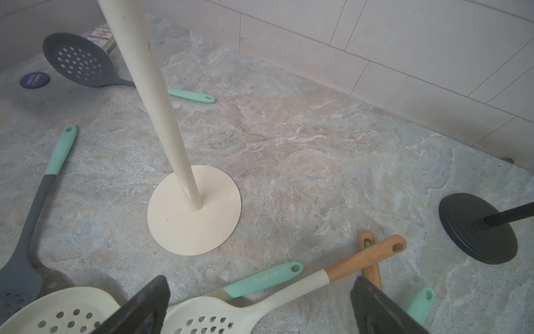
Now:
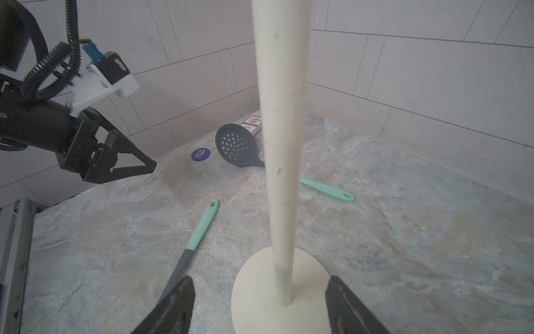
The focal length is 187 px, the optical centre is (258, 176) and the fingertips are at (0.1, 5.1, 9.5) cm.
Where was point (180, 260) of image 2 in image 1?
[40, 187]
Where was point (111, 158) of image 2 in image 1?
out of view
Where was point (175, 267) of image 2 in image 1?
[36, 195]
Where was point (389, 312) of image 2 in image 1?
[237, 167]
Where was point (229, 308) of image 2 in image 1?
[111, 205]
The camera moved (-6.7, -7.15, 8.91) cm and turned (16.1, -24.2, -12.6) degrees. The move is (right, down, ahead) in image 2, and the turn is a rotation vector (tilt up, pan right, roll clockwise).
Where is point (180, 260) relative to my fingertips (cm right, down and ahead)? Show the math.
In image 1: (40, 187)
Lens distortion: small, but non-square pixels can throw off triangulation
Depth by eye ≈ 29.6 cm
Right of the camera ≈ -12.3 cm
Down from the camera ≈ 12.2 cm
Offset = (right, down, depth) − fingertips = (-12.3, 12.2, 29.6) − (0.1, 5.1, 9.5) = (-12.4, 7.1, 20.1) cm
Between the fingers? no
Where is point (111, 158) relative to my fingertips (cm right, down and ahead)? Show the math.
In image 1: out of view, so can't triangulate
Depth by eye ≈ 25.7 cm
Right of the camera = (x − centre x) × depth / focal length = (111 − 258) × 25.7 / 187 = -20.2 cm
Down from the camera = (y − centre y) × depth / focal length = (158 − 176) × 25.7 / 187 = -2.5 cm
Offset = (right, down, depth) − fingertips = (-20.2, -2.5, 25.7) − (0.1, 5.1, 9.5) = (-20.3, -7.6, 16.2) cm
Between the fingers? no
